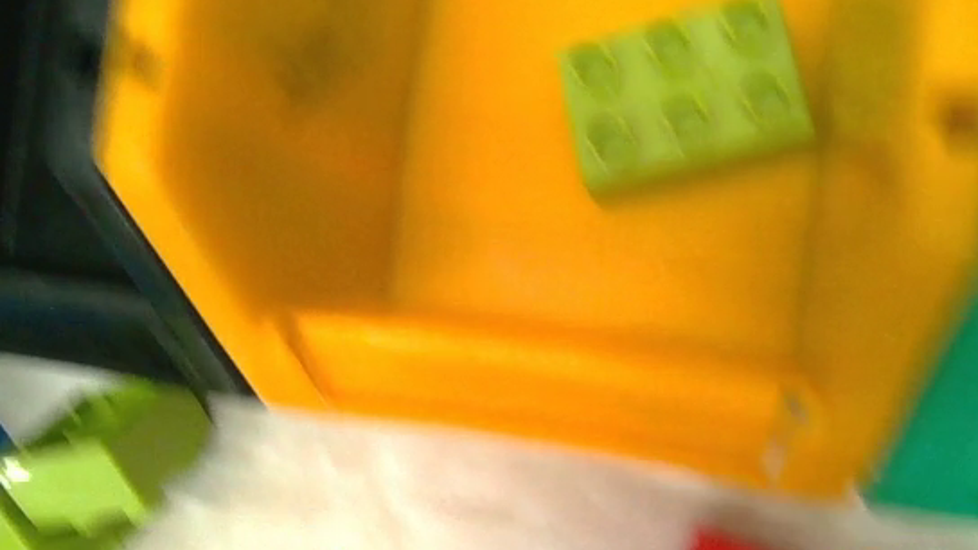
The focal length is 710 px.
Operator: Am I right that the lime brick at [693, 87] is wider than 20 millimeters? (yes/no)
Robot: yes
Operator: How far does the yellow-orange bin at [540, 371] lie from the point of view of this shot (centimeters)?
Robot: 12.7 centimeters
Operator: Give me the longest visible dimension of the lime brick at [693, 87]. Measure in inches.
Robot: 1.9 inches
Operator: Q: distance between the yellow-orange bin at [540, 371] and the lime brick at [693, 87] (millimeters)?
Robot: 67 millimeters
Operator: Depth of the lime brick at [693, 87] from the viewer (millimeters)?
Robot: 145 millimeters
